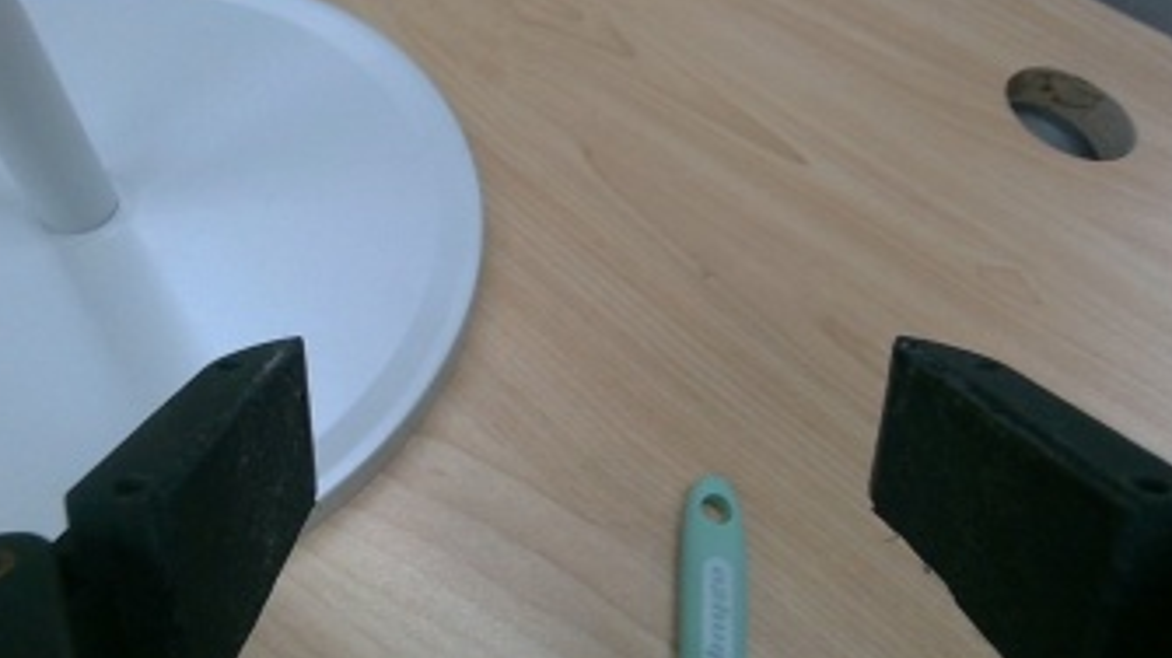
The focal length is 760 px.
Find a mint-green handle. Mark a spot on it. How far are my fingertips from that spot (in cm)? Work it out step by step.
Where the fingertips would meet: pixel (589, 390), depth ≈ 11.2 cm
Mint-green handle: pixel (715, 554), depth ≈ 17.2 cm
Ahead = object depth - fingertip depth = 17.2 - 11.2 = 6.0 cm
Right of the fingertips ≈ 3.3 cm
Down from the fingertips ≈ 4.2 cm
Total distance = √(ahead² + right² + down²) = √(6.0² + 3.3² + 4.2²) = 8.0 cm
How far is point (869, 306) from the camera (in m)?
0.22
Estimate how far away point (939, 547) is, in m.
0.09
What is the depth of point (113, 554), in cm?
6.3
